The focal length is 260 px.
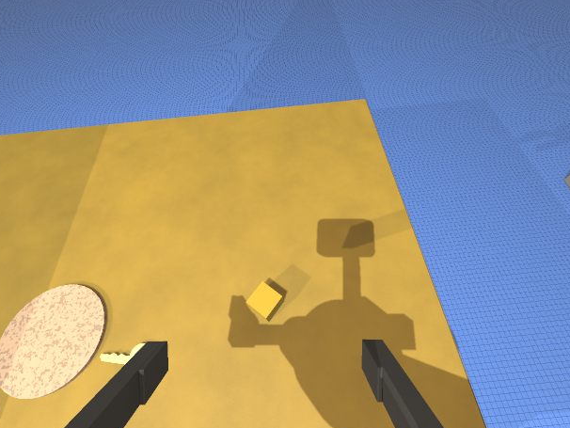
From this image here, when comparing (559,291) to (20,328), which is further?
(559,291)

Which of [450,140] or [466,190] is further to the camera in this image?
[450,140]

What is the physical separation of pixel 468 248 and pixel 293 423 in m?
1.158

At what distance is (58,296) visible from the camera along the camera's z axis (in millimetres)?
253

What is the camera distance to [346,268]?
25.5 centimetres

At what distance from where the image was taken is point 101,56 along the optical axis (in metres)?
1.985

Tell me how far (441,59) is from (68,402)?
2282mm

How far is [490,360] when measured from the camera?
2.854ft

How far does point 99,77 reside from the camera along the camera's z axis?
1848mm

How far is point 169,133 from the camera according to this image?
366 mm

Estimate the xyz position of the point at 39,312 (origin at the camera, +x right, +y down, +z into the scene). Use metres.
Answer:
(-0.231, 0.094, 0.246)

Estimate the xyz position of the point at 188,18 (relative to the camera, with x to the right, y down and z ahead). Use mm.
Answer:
(-809, -1648, 2218)

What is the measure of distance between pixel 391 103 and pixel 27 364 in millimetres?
1763

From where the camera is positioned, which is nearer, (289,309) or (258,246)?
(289,309)

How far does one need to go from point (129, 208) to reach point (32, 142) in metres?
0.210

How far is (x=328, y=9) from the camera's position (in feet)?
7.088

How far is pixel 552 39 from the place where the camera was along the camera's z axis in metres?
1.782
